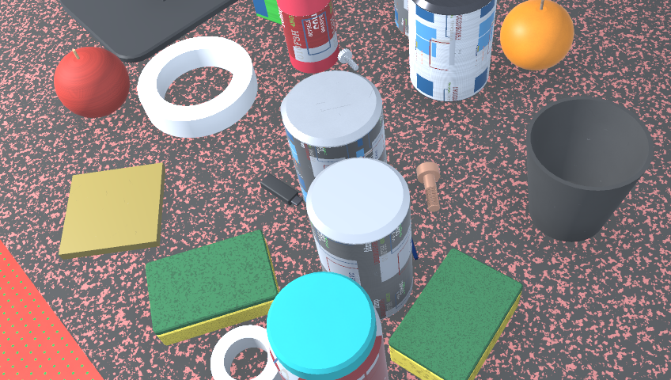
Query: Can you tell how far the tile seen at column 114, row 211 is from the camera in meters? Answer in a sentence.
Result: The z-distance from the camera to the tile seen at column 114, row 211 is 0.571 m.
Query: Can you tell how far the can seen at column 365, row 228 is from the camera in meters? Answer in a sentence.
Result: The z-distance from the camera to the can seen at column 365, row 228 is 0.399 m.
Query: Can you tell how far the surface at column 221, row 303 is from the camera in meters? Answer in a sentence.
Result: The z-distance from the camera to the surface at column 221, row 303 is 0.487 m.
Query: Can you tell how far the bolt seen at column 347, row 58 is from the camera in meters? Answer in a sentence.
Result: The z-distance from the camera to the bolt seen at column 347, row 58 is 0.644 m.
Query: Can you tell how far the cup seen at column 585, row 158 is from the camera in meters? Answer in a sentence.
Result: The z-distance from the camera to the cup seen at column 585, row 158 is 0.519 m.
